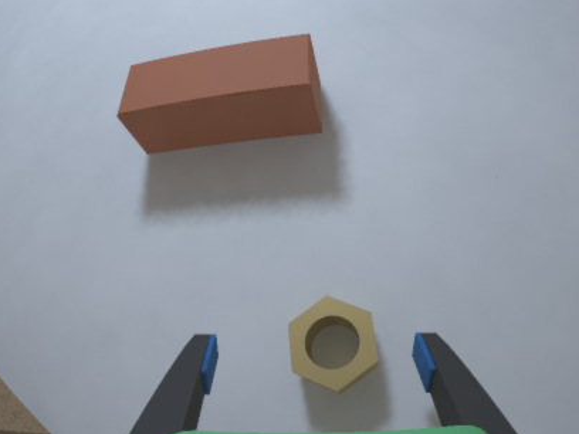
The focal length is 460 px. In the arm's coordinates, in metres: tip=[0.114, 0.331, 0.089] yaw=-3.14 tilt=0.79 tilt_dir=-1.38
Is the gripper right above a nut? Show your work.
Nut: at (321, 321)
Going straight down, the gripper lands at: (325, 356)
Error right in the picture ≈ 0.000 m
Error up in the picture ≈ 0.015 m
Picture right, in the arm's axes = (cos(yaw), sin(yaw)) = (cos(-3.14), sin(-3.14)) = (-1.000, -0.002)
Picture up, in the arm's axes = (-sin(yaw), cos(yaw)) = (0.002, -1.000)
Move = error right * picture right + error up * picture up = 0.000 * (-1.000, -0.002) + 0.015 * (0.002, -1.000) = (0.000, -0.015) m
Goal = tip + move = (0.114, 0.331) + (0.000, -0.015) = (0.114, 0.316) m
Distance to move = sqrt(0.000^2 + (-0.015)^2) = 0.015 m
Lined up (within 0.02 m)? 0.015 < 0.02, so yes
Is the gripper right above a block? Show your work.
Block: at (224, 95)
Going straight down, the gripper lands at: (325, 356)
Error right in the picture ≈ -0.046 m
Error up in the picture ≈ 0.131 m
Picture right, in the arm's axes = (cos(yaw), sin(yaw)) = (cos(-3.14), sin(-3.14)) = (-1.000, -0.002)
Picture up, in the arm's axes = (-sin(yaw), cos(yaw)) = (0.002, -1.000)
Move = error right * picture right + error up * picture up = -0.046 * (-1.000, -0.002) + 0.131 * (0.002, -1.000) = (0.046, -0.131) m
Goal = tip + move = (0.114, 0.331) + (0.046, -0.131) = (0.160, 0.200) m
Distance to move = sqrt(0.046^2 + (-0.131)^2) = 0.139 m
Lined up (within 0.02 m)? 0.139 >= 0.02, so no
